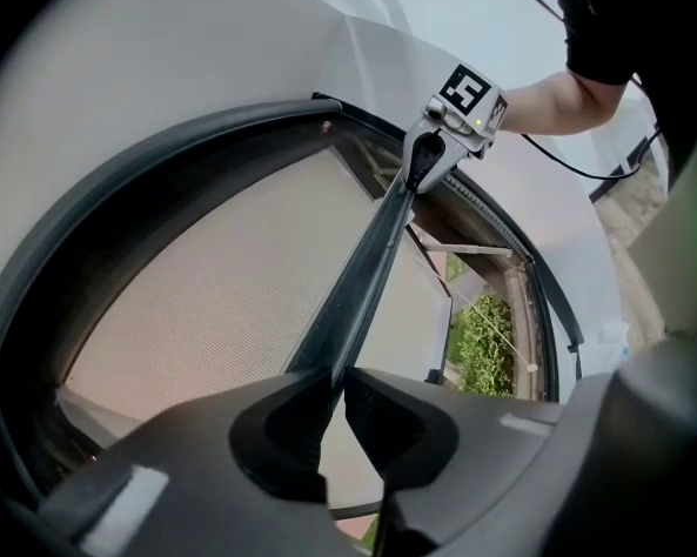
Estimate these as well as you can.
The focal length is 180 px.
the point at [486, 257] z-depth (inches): 23
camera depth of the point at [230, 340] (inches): 9
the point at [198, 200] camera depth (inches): 8
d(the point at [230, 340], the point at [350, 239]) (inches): 13
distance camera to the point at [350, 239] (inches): 17
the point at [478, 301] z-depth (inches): 152
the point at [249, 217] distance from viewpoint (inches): 11
